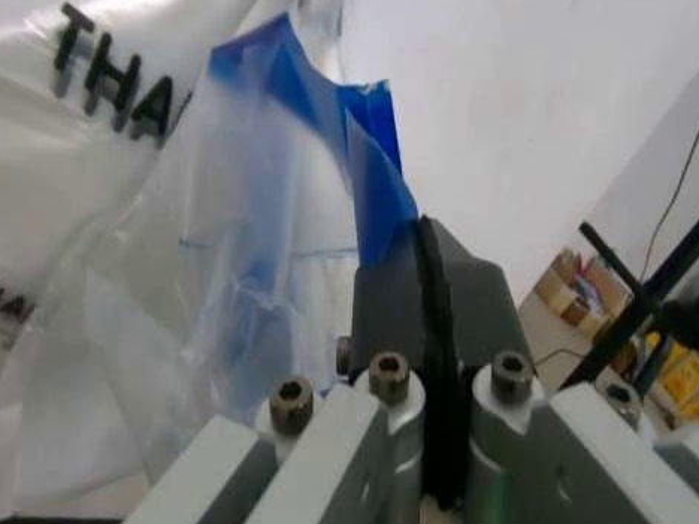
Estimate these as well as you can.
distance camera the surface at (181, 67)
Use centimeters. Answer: Looks like 31.9 cm.
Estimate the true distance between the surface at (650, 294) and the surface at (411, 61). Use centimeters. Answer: About 108.1 cm, straight-line.
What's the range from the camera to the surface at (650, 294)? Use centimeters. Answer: I'd estimate 120.3 cm.
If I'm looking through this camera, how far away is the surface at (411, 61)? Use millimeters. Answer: Approximately 427 mm.
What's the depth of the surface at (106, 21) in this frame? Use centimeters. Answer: The surface at (106, 21) sits about 29.4 cm away.
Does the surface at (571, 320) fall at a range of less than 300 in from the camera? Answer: yes
